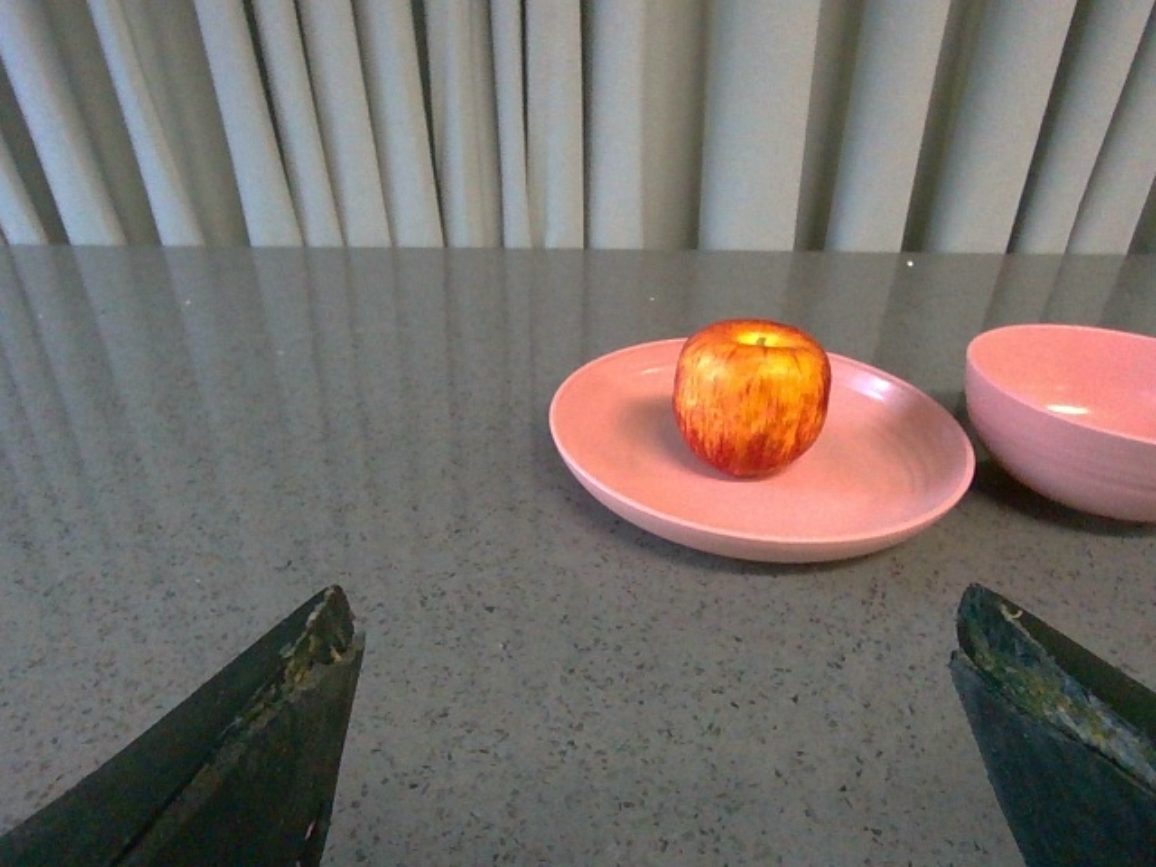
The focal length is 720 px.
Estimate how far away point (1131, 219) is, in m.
0.708
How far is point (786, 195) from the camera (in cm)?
69.1
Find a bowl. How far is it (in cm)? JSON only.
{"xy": [1073, 459], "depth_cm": 28.7}
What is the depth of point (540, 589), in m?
0.280
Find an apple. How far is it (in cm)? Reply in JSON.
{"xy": [752, 378], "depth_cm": 30.2}
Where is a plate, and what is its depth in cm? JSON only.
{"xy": [889, 465], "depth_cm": 34.8}
